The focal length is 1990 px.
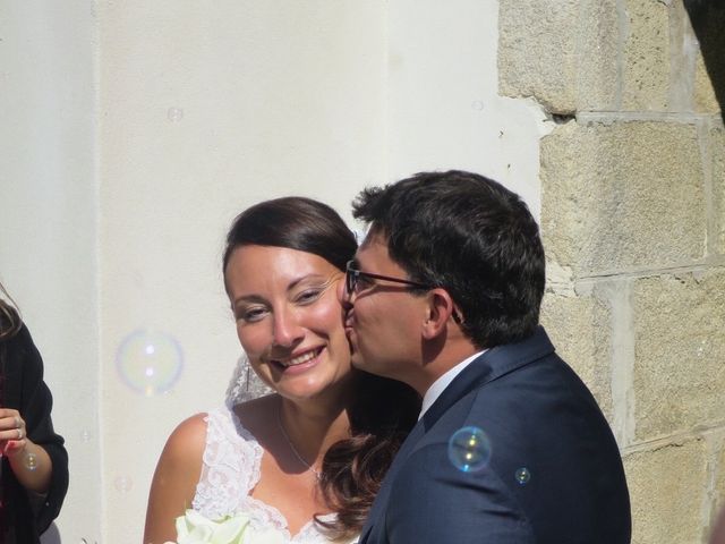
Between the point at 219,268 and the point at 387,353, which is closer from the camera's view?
the point at 387,353

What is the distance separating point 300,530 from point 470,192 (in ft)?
4.76

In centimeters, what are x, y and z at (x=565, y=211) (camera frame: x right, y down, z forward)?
(66, -20, 648)

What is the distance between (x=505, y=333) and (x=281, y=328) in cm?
113

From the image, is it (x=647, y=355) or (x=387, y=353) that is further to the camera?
(x=647, y=355)

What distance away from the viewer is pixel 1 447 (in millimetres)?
5137

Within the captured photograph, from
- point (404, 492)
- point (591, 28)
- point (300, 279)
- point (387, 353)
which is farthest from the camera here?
point (591, 28)

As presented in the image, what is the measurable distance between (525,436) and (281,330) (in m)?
1.51

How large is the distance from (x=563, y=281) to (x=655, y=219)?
497 millimetres

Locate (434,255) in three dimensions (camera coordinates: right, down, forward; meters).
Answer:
(0.14, -0.03, 3.82)

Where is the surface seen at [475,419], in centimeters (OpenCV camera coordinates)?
(20, 26, 349)

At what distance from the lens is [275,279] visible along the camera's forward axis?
502 centimetres

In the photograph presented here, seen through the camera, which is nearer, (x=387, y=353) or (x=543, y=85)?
(x=387, y=353)

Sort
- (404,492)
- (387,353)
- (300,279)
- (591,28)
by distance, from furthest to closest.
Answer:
1. (591,28)
2. (300,279)
3. (387,353)
4. (404,492)

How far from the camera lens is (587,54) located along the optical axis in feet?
21.0

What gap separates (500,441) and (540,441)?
0.39ft

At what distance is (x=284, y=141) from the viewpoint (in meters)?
7.28

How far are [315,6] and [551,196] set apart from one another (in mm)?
1337

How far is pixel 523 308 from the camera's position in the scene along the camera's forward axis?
3.95 meters

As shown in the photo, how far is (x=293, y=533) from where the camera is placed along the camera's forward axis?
5074 mm

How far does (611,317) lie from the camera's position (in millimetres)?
6590

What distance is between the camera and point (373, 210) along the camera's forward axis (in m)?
4.14

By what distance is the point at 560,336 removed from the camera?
6488mm
